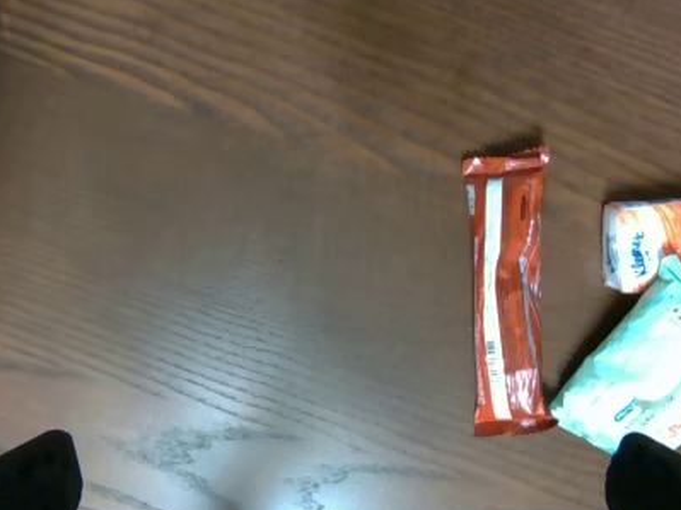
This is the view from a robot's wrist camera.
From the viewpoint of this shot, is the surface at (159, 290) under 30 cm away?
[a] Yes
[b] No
b
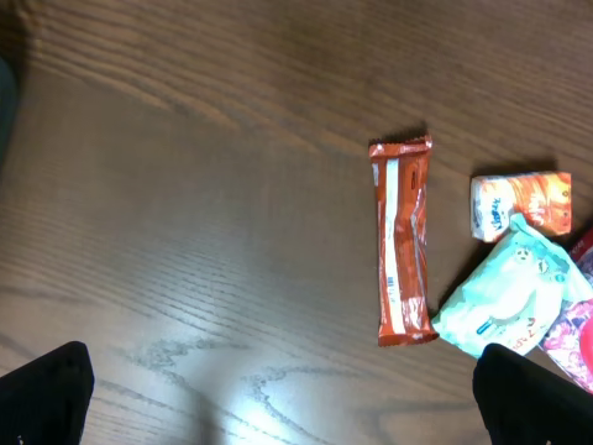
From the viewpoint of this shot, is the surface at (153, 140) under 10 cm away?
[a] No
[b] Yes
a
